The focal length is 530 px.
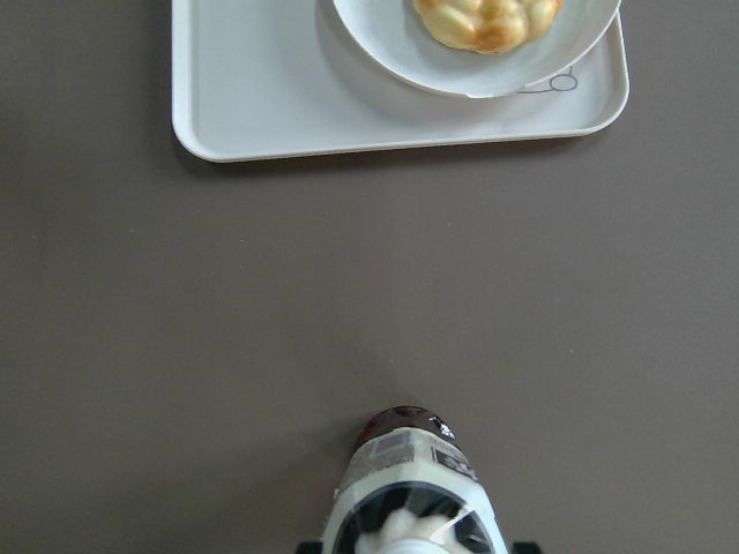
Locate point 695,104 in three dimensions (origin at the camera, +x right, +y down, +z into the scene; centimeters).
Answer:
(22.1, -11.6, 36.2)

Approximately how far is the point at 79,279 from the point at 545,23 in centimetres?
35.6

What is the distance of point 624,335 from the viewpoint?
0.343 m

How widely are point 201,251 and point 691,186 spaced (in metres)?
0.331

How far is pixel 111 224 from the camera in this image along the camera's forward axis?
0.371 m

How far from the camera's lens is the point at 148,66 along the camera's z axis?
0.385 meters

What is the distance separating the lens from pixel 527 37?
1.144 ft

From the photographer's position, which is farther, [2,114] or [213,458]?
[2,114]

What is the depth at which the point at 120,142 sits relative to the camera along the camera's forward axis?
37.8cm

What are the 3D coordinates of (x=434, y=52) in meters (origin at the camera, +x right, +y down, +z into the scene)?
(0.044, -0.154, 0.369)

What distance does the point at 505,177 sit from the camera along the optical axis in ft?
1.186

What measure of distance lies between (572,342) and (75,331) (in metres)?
0.330

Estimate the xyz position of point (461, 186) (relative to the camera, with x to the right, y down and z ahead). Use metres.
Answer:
(0.061, -0.060, 0.362)

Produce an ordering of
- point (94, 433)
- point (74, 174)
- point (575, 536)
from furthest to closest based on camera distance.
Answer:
point (74, 174)
point (94, 433)
point (575, 536)

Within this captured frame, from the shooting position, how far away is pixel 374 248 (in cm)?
35.9

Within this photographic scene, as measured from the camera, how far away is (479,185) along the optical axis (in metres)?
0.361

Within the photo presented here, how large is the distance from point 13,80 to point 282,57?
0.655 feet

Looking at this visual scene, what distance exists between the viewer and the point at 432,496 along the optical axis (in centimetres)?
19.2

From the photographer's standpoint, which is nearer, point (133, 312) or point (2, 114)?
point (133, 312)

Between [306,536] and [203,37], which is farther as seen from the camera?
[203,37]

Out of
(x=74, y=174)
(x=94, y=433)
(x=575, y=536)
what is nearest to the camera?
(x=575, y=536)

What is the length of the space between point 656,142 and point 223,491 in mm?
367

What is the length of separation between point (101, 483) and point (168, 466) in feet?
0.149
